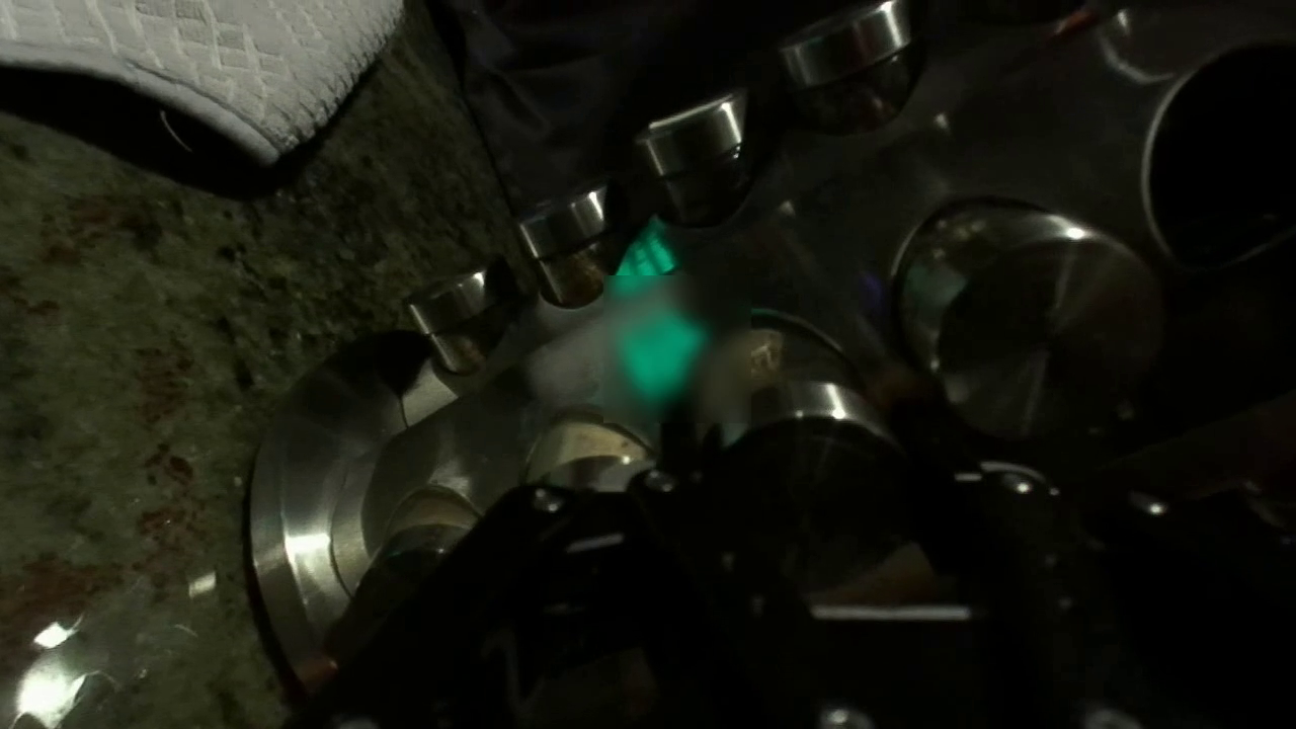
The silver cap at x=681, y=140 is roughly 0.02 metres across.
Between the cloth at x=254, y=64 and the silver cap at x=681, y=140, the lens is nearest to the silver cap.
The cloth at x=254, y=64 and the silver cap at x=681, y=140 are 0.20 metres apart.
